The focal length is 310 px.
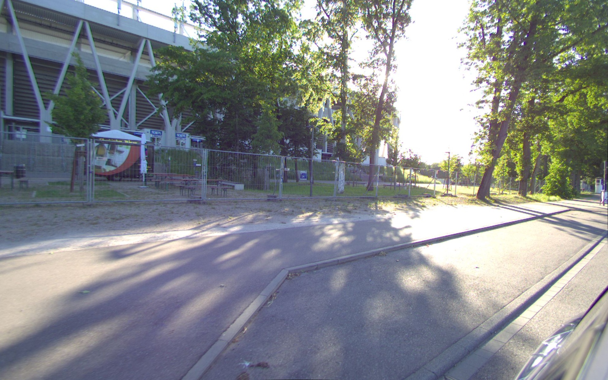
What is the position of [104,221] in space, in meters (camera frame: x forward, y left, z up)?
(7.28, 4.52, -0.77)

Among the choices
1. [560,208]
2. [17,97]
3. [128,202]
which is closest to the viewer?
[128,202]

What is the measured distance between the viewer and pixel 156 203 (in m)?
10.9

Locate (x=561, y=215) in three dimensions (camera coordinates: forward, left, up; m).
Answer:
(14.69, -12.23, -1.32)

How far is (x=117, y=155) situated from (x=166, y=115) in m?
31.4

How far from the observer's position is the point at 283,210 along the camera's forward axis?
10672 millimetres

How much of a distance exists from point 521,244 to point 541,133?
1051 inches

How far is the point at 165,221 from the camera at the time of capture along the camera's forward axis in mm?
7681

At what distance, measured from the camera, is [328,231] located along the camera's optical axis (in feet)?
24.7

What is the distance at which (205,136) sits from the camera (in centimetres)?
2533

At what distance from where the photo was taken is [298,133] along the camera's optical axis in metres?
30.7

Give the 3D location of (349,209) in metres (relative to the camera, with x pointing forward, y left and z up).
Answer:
(11.74, -1.86, -0.82)

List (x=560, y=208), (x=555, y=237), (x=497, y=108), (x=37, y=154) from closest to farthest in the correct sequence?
(x=555, y=237) < (x=560, y=208) < (x=497, y=108) < (x=37, y=154)

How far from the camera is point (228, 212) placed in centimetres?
963

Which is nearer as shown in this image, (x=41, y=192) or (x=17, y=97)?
(x=41, y=192)

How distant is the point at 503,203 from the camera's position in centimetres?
1967

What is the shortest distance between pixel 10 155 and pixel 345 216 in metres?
39.6

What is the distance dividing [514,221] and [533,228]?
1.27 meters

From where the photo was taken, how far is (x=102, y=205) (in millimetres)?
9892

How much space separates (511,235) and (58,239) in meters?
10.9

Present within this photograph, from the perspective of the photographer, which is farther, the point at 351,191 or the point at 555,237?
the point at 351,191

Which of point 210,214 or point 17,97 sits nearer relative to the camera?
point 210,214

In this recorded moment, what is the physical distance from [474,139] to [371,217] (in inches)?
710
